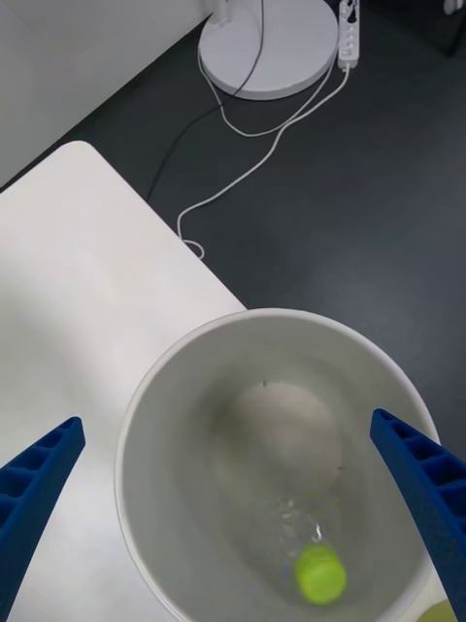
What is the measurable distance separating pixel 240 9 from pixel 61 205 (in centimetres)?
155.4

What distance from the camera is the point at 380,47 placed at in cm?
151.6

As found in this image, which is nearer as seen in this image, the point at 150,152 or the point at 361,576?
the point at 361,576

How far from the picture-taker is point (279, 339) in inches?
12.55

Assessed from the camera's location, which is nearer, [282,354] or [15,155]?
[282,354]

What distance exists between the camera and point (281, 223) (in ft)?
4.428

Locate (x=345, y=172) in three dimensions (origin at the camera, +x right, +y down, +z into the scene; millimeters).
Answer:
(421, -511, 1371)

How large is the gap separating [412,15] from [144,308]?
1797 mm

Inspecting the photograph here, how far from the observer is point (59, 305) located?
55.1cm

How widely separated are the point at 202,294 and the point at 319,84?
137.5cm

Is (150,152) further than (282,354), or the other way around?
(150,152)

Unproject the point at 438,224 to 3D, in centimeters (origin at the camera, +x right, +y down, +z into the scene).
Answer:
(70.3, -30.2, 126.8)

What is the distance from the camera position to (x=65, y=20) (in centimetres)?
127.6

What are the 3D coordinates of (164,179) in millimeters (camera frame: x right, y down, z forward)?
(-248, -522, 1475)

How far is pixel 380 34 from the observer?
5.036ft

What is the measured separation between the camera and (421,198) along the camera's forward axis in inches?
51.15

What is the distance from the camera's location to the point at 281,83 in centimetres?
147.2

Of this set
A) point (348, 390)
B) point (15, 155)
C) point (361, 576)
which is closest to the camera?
point (361, 576)

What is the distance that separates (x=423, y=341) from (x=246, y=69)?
124.4 cm

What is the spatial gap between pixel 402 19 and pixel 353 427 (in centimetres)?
183.4

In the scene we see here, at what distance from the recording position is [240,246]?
134.7 centimetres

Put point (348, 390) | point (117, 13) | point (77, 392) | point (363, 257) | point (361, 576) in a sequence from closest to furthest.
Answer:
point (361, 576) → point (348, 390) → point (77, 392) → point (363, 257) → point (117, 13)

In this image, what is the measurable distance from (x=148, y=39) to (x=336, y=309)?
1345mm
